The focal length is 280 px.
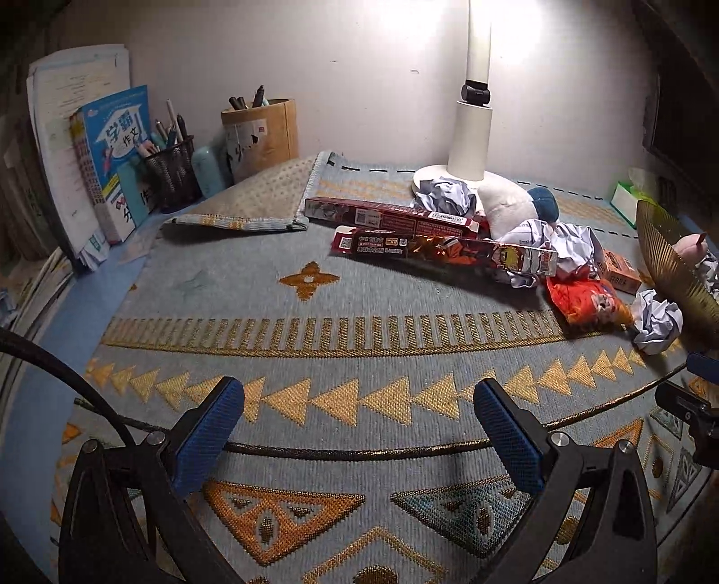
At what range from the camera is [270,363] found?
0.510 feet

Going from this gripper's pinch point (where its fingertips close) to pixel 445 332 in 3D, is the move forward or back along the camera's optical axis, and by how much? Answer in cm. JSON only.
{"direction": "forward", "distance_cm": 3.7}

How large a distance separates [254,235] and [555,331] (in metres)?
0.276

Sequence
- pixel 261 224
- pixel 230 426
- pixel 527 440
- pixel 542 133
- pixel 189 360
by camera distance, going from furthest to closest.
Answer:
1. pixel 542 133
2. pixel 261 224
3. pixel 189 360
4. pixel 230 426
5. pixel 527 440

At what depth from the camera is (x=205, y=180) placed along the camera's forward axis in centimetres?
30.0

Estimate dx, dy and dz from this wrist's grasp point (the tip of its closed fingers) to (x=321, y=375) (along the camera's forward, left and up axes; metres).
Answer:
(0.019, 0.019, -0.008)

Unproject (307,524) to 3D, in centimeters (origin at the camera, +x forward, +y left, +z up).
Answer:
(9.2, 2.2, -10.1)

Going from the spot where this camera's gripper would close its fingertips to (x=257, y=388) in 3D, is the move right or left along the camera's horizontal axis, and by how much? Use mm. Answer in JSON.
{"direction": "left", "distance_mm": 55}

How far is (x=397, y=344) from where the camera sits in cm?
16.3

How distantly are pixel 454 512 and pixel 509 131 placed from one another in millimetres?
461

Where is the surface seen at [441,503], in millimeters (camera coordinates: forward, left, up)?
(98, -39, -94)

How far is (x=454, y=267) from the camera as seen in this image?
213 mm

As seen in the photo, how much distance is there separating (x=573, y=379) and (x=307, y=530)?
0.579ft

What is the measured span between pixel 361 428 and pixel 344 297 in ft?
0.302

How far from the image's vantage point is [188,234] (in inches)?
10.26

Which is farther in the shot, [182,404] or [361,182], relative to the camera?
[361,182]

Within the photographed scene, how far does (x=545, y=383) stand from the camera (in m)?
0.135

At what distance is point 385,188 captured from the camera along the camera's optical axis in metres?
0.323

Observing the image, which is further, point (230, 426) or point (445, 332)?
point (445, 332)

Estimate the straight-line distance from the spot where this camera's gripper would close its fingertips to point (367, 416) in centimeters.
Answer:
2.5

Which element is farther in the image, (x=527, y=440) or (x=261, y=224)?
(x=261, y=224)

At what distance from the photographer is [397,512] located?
0.097m

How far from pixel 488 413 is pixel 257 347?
134 mm

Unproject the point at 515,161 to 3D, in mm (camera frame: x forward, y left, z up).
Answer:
(352, -257, 224)

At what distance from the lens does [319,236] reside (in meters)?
0.247

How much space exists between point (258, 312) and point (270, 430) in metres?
0.085

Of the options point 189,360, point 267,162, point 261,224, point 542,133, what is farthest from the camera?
point 542,133
